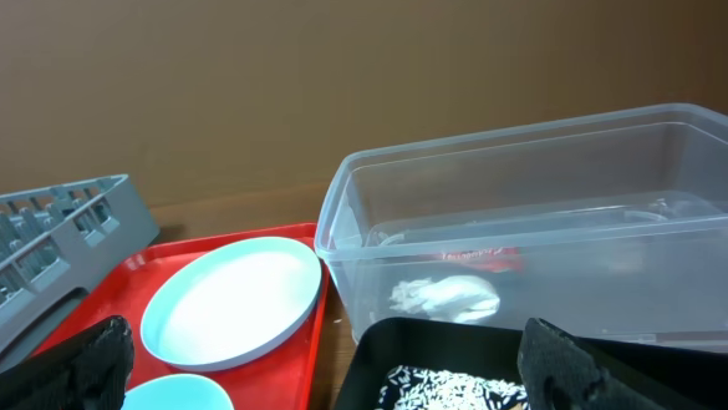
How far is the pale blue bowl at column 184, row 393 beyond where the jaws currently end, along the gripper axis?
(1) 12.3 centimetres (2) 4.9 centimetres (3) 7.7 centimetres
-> (1)
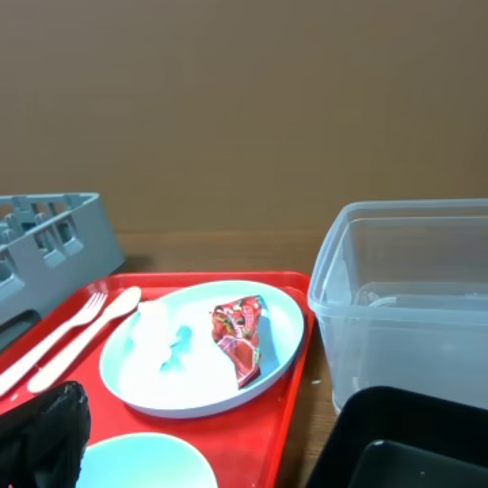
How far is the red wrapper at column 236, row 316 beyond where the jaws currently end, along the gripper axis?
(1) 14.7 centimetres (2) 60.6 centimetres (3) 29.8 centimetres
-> (3)
